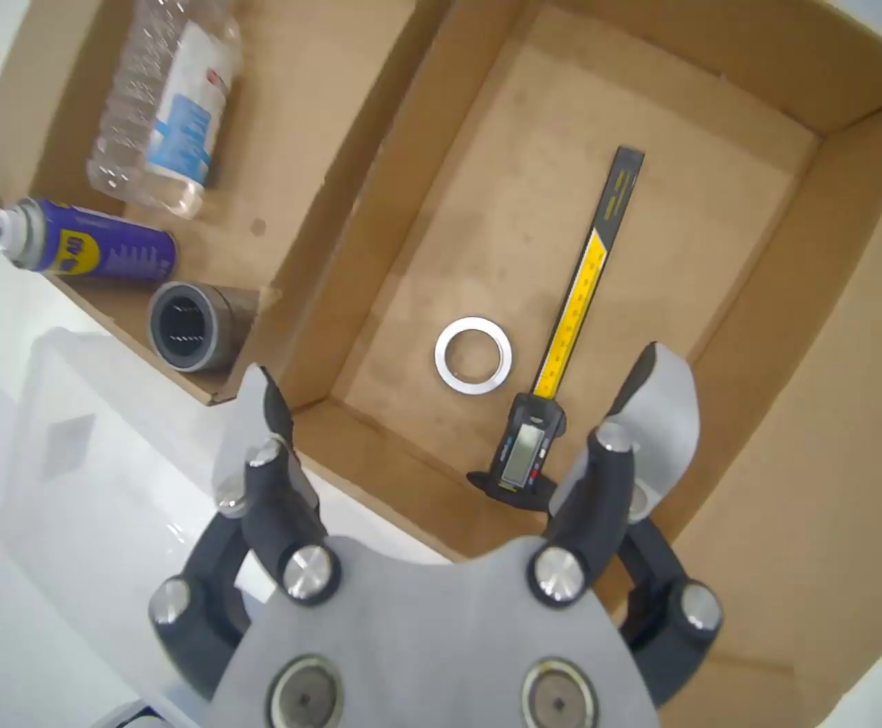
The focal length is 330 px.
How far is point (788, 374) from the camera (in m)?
0.137
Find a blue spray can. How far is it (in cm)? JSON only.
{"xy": [104, 251], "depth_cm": 20.1}
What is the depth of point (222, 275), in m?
0.251
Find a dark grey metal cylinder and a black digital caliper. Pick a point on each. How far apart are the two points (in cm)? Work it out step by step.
Dark grey metal cylinder: at (196, 327), depth ~ 19.4 cm
Black digital caliper: at (582, 290), depth ~ 20.2 cm
Gap across the image ~ 23.6 cm
Depth gap = 20.2 - 19.4 = 0.8 cm
Total distance = sqrt(gap across the image**2 + depth gap**2) = sqrt(23.6**2 + 0.8**2) = 23.6 cm
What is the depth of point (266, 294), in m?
0.180
